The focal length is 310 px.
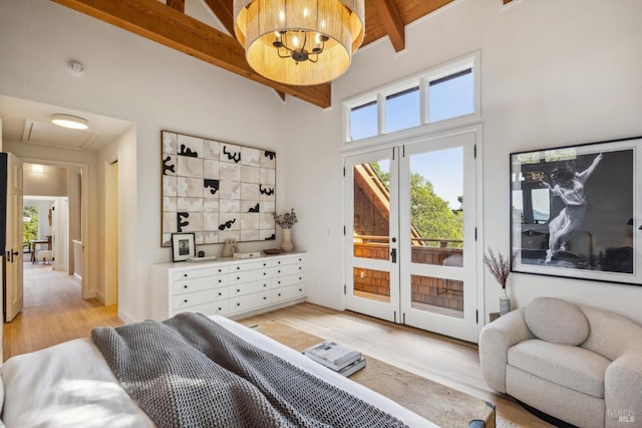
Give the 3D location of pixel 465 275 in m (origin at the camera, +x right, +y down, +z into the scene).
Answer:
(1.54, 0.66, 3.28)

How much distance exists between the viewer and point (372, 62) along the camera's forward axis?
13.5 ft

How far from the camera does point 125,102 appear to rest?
355 cm

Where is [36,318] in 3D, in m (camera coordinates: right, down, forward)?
(-3.70, 1.36, 4.01)

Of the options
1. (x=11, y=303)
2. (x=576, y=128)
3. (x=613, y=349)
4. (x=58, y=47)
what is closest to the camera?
(x=613, y=349)

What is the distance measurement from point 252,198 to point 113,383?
3588 mm

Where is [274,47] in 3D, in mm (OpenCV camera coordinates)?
(-296, -1055, 1957)

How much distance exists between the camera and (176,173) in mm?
3918

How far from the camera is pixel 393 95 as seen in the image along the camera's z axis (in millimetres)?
3979

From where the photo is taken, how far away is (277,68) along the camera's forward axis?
1.99 m

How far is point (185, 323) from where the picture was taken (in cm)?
194

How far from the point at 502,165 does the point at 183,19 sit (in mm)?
3453

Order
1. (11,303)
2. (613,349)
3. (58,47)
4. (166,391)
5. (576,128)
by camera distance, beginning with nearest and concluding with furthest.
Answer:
(166,391) < (613,349) < (576,128) < (58,47) < (11,303)

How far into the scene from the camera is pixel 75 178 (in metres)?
6.16

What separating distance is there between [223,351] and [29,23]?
374 centimetres

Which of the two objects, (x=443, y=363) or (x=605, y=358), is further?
(x=443, y=363)

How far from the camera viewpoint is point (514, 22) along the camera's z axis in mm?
2979

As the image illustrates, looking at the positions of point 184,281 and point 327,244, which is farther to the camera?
point 327,244

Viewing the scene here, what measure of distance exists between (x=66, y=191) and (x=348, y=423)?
877 cm

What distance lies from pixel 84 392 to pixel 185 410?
0.49 meters

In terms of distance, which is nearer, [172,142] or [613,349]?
[613,349]

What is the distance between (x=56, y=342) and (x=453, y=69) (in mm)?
5250

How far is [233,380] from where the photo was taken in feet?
3.95
